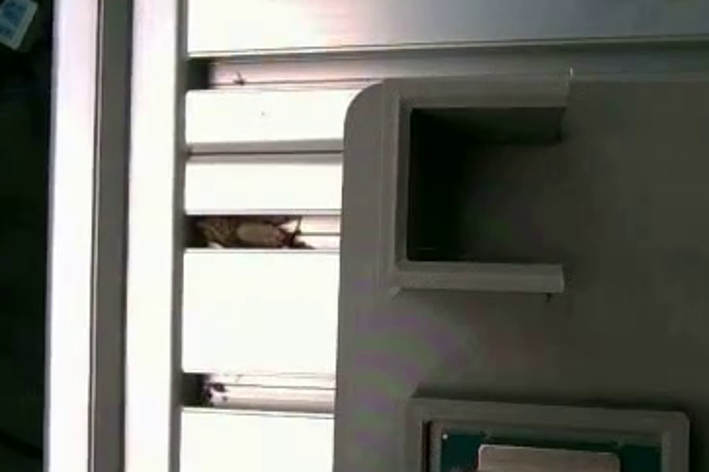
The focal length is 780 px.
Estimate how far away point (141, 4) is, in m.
0.198
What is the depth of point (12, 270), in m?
1.127
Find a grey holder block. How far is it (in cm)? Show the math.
Location: (444, 127)
Edge pixels: (465, 289), (470, 81)
Span in pixels = √((470 − 465)² + (289 − 81)²) = 208 px
Physical span ≈ 3.8 cm
Depth = focal length × physical span / span in pixels = 780 × 3.8 / 208 = 14.2 cm
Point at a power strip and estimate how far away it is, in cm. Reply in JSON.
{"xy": [6, 24], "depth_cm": 114.6}
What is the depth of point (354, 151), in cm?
17.4
